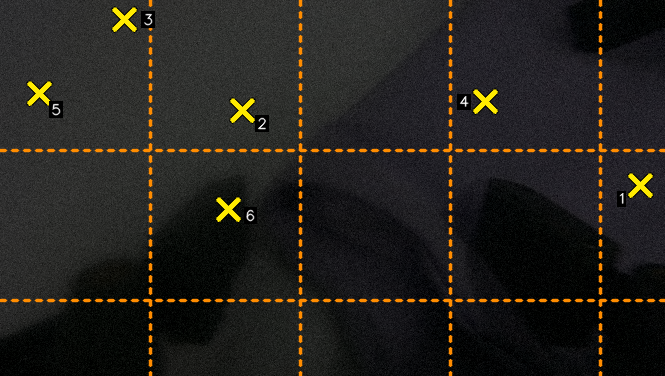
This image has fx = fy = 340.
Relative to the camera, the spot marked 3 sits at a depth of 0.138 meters.
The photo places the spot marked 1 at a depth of 0.104 meters.
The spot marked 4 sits 0.119 meters from the camera.
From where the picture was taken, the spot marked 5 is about 0.119 meters away.
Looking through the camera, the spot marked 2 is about 0.124 meters away.
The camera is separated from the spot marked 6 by 0.079 meters.
